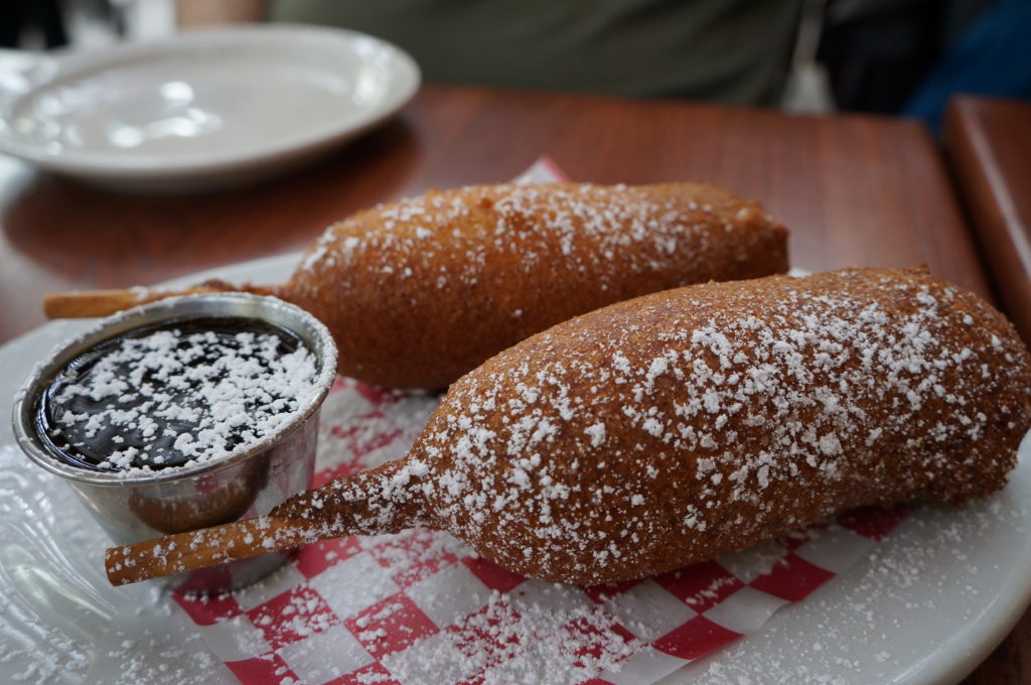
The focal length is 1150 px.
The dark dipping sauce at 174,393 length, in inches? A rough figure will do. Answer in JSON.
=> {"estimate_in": 2}
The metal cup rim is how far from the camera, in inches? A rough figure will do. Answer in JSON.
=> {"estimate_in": 9}
